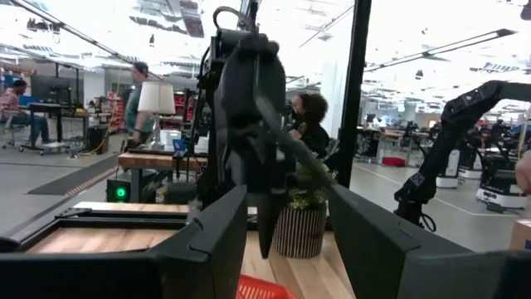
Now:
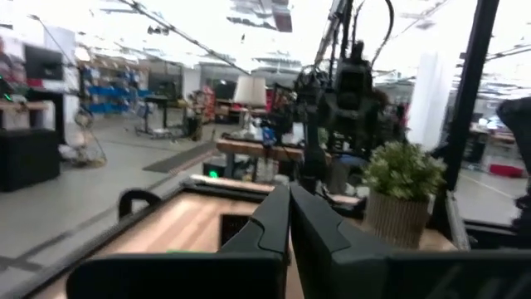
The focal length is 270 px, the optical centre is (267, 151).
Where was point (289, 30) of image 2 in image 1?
[201, 35]
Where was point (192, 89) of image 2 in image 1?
[94, 95]
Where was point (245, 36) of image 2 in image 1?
[154, 38]
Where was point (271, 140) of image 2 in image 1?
[182, 151]
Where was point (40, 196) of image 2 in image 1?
out of view
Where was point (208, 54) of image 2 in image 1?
[112, 56]
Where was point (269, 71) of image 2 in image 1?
[183, 75]
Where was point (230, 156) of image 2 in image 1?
[136, 171]
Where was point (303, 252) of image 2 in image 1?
on the gripper
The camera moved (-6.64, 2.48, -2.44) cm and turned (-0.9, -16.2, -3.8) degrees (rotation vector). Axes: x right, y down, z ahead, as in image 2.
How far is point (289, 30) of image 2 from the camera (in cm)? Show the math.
In image 1: (201, 35)
Lens distortion: small
With the camera's turn undone = (201, 35) rotated by (0.9, 16.2, 3.8) degrees = (286, 31)
Disparity in x = 286 − 289 = -3 px, too small to triangulate
Depth by eye ≈ 483.3 cm
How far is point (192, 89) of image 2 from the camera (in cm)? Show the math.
In image 1: (94, 95)
Lens distortion: small
With the camera's turn undone = (94, 95) rotated by (0.9, 16.2, 3.8) degrees = (190, 90)
Disparity in x = 190 − 192 = -2 px, too small to triangulate
Depth by eye ≈ 555.6 cm
